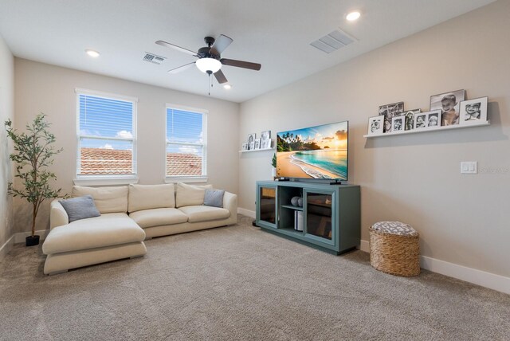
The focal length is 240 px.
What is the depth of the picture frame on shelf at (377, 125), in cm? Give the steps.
Endpoints: (376, 116), (376, 135)
Real span ≈ 24.9 cm
Span in pixels = 135 − 116 = 19 px
Depth = focal length × real span / span in pixels = 240 × 24.9 / 19 = 314.5 cm
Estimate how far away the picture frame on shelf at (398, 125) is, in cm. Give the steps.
Endpoints: (397, 116), (397, 131)
Real span ≈ 19.0 cm
Span in pixels = 131 − 116 = 15 px
Depth = focal length × real span / span in pixels = 240 × 19.0 / 15 = 304.0 cm
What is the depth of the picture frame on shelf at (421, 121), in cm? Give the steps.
Endpoints: (420, 112), (420, 128)
Real span ≈ 18.3 cm
Span in pixels = 128 − 112 = 16 px
Depth = focal length × real span / span in pixels = 240 × 18.3 / 16 = 274.5 cm
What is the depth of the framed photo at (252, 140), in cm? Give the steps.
Endpoints: (253, 133), (250, 150)
Real span ≈ 38.9 cm
Span in pixels = √((253 − 250)² + (150 − 133)²) = 17 px
Depth = focal length × real span / span in pixels = 240 × 38.9 / 17 = 549.2 cm
